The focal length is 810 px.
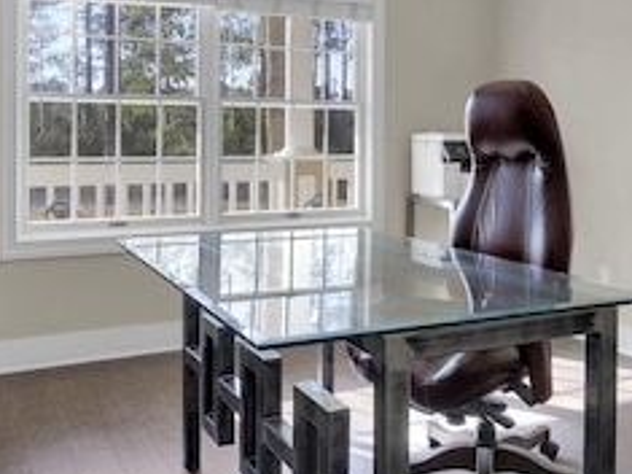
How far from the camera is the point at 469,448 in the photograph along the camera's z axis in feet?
8.48

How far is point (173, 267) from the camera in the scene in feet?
7.34

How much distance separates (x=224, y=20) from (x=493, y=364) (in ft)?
9.64

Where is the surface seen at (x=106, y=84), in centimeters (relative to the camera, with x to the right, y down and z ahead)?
(-108, -82, 438)

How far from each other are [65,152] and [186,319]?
188 cm

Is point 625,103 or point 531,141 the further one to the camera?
point 625,103

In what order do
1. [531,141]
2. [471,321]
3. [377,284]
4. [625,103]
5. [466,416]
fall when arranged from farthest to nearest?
1. [625,103]
2. [466,416]
3. [531,141]
4. [377,284]
5. [471,321]

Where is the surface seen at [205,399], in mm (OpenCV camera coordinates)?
(-296, 448, 2430)

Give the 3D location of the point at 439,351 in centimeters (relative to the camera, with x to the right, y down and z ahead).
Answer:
(25, 22, 158)

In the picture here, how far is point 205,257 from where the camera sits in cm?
245

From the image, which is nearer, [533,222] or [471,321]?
[471,321]

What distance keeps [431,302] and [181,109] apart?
3.12 m

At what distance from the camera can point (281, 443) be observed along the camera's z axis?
5.96 ft

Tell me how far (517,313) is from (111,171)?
3241 mm

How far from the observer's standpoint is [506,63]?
16.5 ft

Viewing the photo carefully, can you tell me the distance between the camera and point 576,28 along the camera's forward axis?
14.3 ft

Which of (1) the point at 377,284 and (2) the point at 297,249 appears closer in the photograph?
(1) the point at 377,284

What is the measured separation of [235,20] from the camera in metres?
4.57

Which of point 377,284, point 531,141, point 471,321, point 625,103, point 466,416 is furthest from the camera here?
point 625,103

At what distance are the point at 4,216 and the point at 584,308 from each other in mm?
3217

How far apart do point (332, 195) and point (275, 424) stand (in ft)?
10.4

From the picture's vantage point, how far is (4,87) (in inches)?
161

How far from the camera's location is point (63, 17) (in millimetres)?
4258
